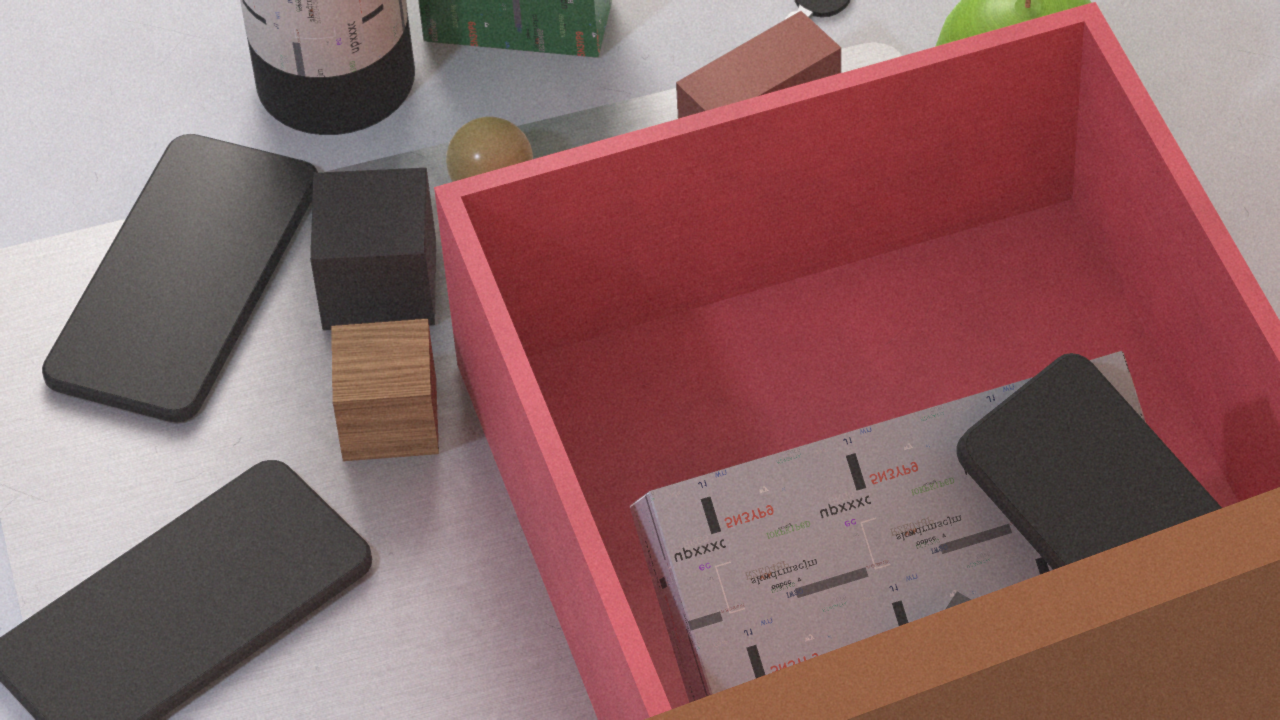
<question>Looking at this photo, what's the depth of the cube at <373, 246>, in feet? A rough figure will do.</question>
<answer>6 ft</answer>
<question>What distance is the phone at <181, 278> from the camera at, in feet? A rough figure will do.</question>
<answer>6 ft</answer>
<question>Find the depth of the block at <384, 390>. Report lengths in feet. A rough figure will do.</question>
<answer>5 ft</answer>
<question>how far the ball at <486, 147> from the point at <140, 713>
Report lengths in feet. A rough figure will do.</question>
<answer>1 ft</answer>
<question>Checking: how far is the ball at <486, 147> from my camera right now, in feet? A rough figure will do.</question>
<answer>6 ft</answer>
<question>Distance of the point at <972, 209> from camera < 4.5 ft? Yes or no?</question>
<answer>no</answer>
<question>How far does the camera sit from the point at <140, 713>, in feet? A rough figure will do.</question>
<answer>5 ft</answer>
<question>How far is the point at <266, 232> from me, looking through this camera, in feet? A rough figure will do.</question>
<answer>6 ft</answer>
